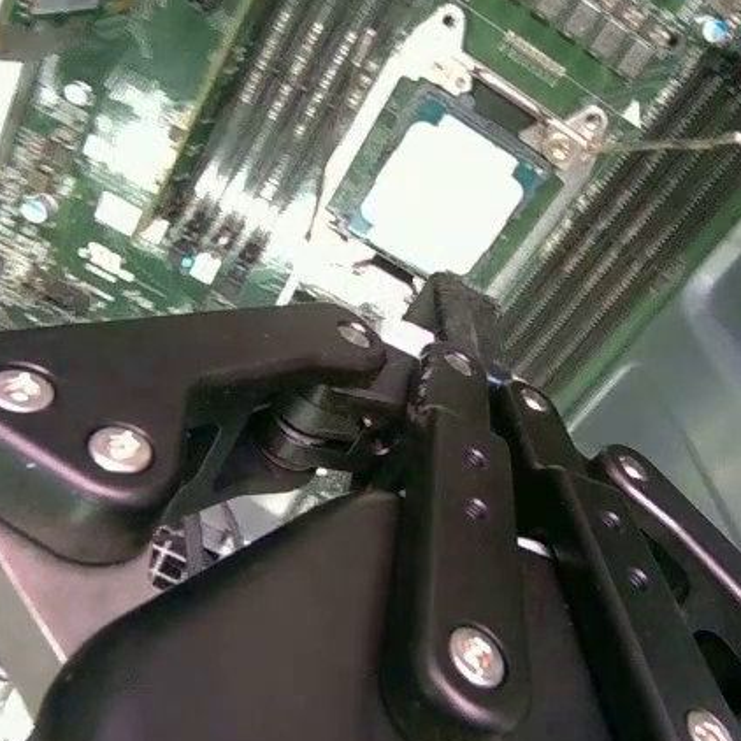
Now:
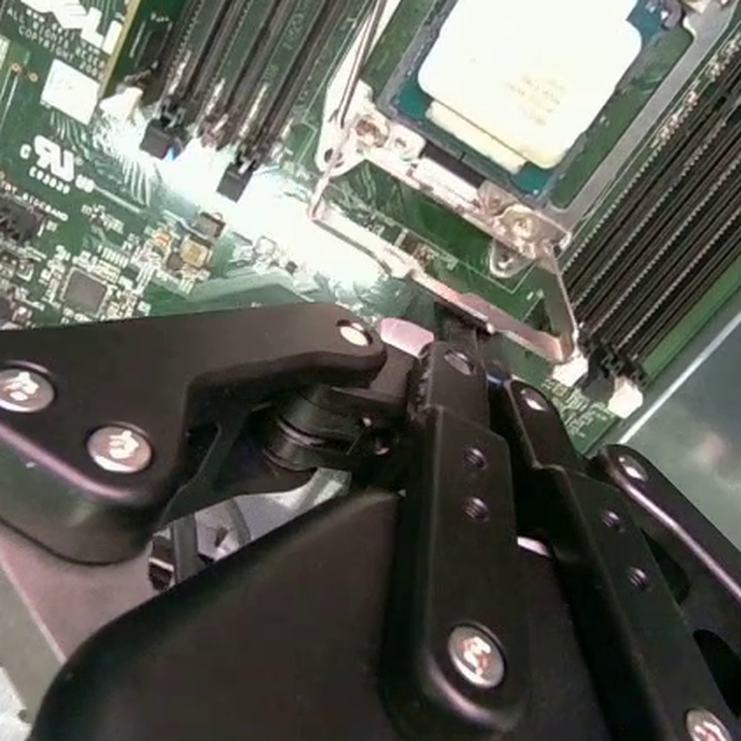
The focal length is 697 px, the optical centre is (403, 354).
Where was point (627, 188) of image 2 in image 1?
[523, 286]
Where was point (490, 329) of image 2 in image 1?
hidden
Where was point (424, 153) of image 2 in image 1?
[370, 262]
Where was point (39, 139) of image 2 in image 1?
[94, 244]
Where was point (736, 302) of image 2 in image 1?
[612, 369]
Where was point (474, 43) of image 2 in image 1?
[403, 189]
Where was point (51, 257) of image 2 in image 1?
hidden
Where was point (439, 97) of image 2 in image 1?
[379, 225]
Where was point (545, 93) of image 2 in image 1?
[455, 223]
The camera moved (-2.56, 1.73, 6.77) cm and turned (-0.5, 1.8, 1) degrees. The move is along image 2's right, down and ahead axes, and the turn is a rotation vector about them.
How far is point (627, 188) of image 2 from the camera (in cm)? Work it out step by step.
In image 1: (523, 286)
Lens distortion: small
Without the rotation = (523, 286) rotated by (0.5, -1.8, -1) degrees = (499, 278)
Shift in x = 499 - 627 = -128 px
Pixels from centre = 499 - 403 = 96 px
Depth = (focal length * move right - pixels from centre * move ahead) / shift = (697 * (-2.56) - 96 * 6.77) / (-128) = (-1784.32 - 649.92) / (-128) = -2434.24 / (-128) = 19.0 cm
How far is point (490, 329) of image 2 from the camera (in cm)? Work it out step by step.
In image 1: hidden, so can't triangulate
Depth by eye ~ 15.4 cm
